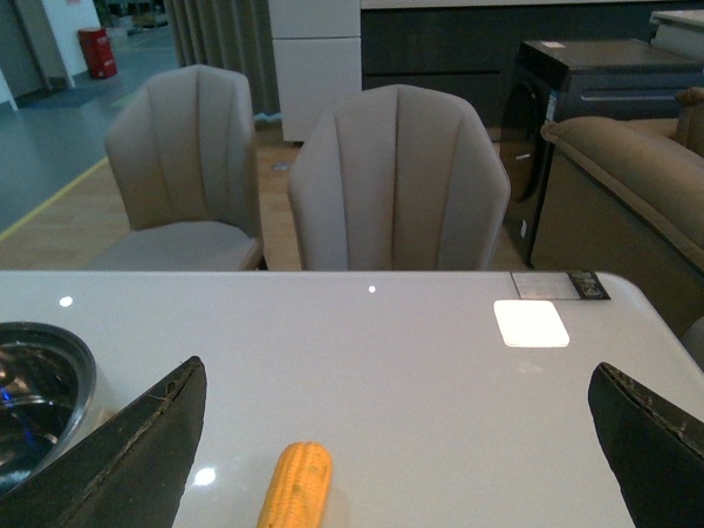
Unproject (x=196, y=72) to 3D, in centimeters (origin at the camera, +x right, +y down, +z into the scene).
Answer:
(-40.9, -50.5, 123.5)

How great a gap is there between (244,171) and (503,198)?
28.06 inches

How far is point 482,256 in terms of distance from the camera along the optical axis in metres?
0.952

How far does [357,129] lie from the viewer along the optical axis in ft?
3.273

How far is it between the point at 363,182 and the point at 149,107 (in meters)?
0.673

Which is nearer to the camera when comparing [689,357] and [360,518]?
[360,518]

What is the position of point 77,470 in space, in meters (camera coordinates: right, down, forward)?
(-0.040, 0.030, 0.067)

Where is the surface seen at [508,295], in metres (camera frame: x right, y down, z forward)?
(0.250, 0.050, 0.737)

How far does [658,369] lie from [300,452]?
475mm

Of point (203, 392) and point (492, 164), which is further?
point (492, 164)

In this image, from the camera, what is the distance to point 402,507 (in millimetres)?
427

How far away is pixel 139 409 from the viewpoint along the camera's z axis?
8.1 cm

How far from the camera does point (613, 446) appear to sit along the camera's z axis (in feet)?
0.304

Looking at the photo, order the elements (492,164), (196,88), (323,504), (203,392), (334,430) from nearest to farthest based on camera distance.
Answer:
(203,392) → (323,504) → (334,430) → (492,164) → (196,88)

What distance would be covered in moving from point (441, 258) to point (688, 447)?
3.209 ft

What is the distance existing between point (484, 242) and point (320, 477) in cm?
65.5

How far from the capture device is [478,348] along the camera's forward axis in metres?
0.629

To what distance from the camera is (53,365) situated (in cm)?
45.6

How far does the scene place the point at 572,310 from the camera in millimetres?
695

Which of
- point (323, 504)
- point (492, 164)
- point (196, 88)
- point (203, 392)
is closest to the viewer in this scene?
point (203, 392)

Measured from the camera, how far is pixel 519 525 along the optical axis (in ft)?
1.370

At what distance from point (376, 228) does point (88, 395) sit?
74.0 cm
